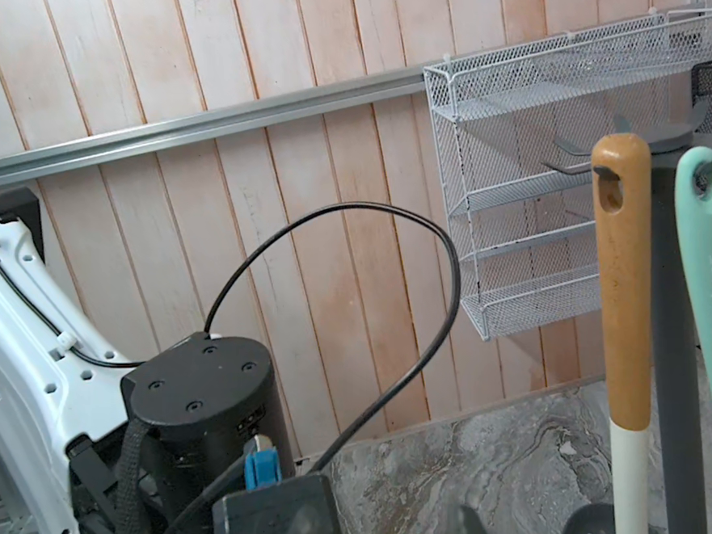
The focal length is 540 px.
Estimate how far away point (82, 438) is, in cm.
31.9
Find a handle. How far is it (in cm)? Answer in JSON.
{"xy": [623, 160], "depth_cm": 20.6}
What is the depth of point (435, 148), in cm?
73.6
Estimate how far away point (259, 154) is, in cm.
71.1
